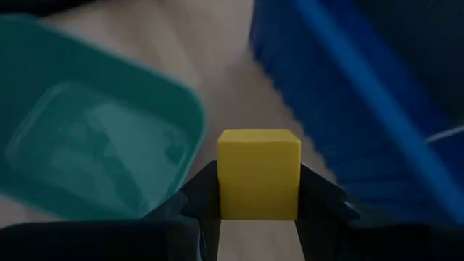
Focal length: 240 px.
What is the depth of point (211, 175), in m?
0.088
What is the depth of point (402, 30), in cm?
40.1
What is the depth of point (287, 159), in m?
0.083
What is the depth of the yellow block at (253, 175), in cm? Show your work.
True size: about 2.9 cm
Opposite edges: (218, 175), (299, 175)
Apparent size = 299 - 218 = 81 px
Depth = focal length * true size / apparent size = 240 * 2.9 / 81 = 8.6 cm
